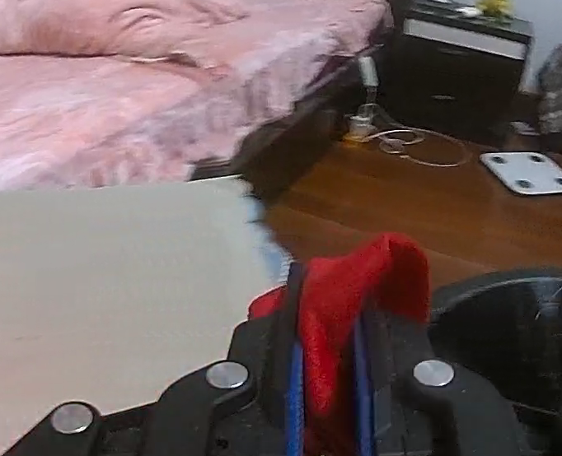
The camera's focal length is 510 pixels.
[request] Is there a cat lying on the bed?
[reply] No, there isn't.
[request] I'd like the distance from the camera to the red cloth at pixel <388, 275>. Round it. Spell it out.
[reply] ten centimetres
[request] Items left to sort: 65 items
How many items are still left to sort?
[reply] There are 65 items left to sort.
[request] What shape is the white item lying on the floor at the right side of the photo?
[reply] It is a flat square with rounded corners.
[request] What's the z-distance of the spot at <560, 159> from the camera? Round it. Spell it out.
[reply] one hundred seventy-five centimetres
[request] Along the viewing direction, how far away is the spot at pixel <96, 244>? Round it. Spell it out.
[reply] forty-one centimetres
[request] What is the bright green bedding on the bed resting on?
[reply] The bedding is pink rather than green, and it rests on a bed with a dark frame.
